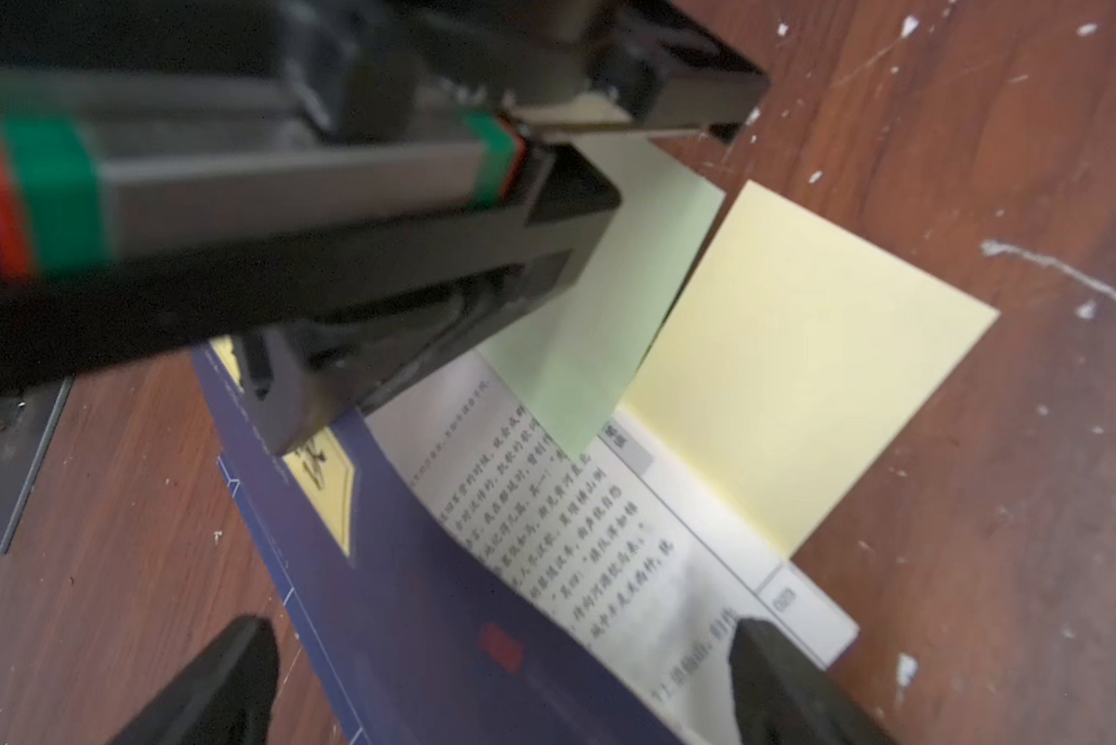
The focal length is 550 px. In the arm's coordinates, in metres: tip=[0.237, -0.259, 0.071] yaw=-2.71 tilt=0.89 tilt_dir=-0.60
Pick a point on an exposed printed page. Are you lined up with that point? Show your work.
Exposed printed page: pixel (567, 515)
Spot straight below the gripper: (622, 556)
Offset right in the picture ≈ -0.015 m
Offset up in the picture ≈ 0.009 m
Picture right, in the arm's axes = (cos(yaw), sin(yaw)) = (cos(-2.71), sin(-2.71)) = (-0.908, -0.418)
Picture up, in the arm's axes = (-sin(yaw), cos(yaw)) = (0.418, -0.908)
Move = offset right × picture right + offset up × picture up = -0.015 × (-0.908, -0.418) + 0.009 × (0.418, -0.908) = (0.017, -0.002) m
Target = tip + move = (0.237, -0.259) + (0.017, -0.002) = (0.254, -0.261) m
Distance to move = √(0.017² + (-0.002)²) = 0.017 m
Lined up (within 0.02 m)? 0.017 < 0.02, so yes
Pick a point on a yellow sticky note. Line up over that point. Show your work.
Yellow sticky note: pixel (798, 365)
Spot straight below the gripper: (622, 556)
Offset right in the picture ≈ 0.046 m
Offset up in the picture ≈ 0.043 m
Picture right, in the arm's axes = (cos(yaw), sin(yaw)) = (cos(-2.71), sin(-2.71)) = (-0.908, -0.418)
Picture up, in the arm's axes = (-sin(yaw), cos(yaw)) = (0.418, -0.908)
Move = offset right × picture right + offset up × picture up = 0.046 × (-0.908, -0.418) + 0.043 × (0.418, -0.908) = (-0.024, -0.058) m
Target = tip + move = (0.237, -0.259) + (-0.024, -0.058) = (0.213, -0.317) m
Distance to move = √((-0.024)² + (-0.058)²) = 0.063 m
Lined up before the move (within 0.02 m)? 0.063 ≥ 0.02, so no
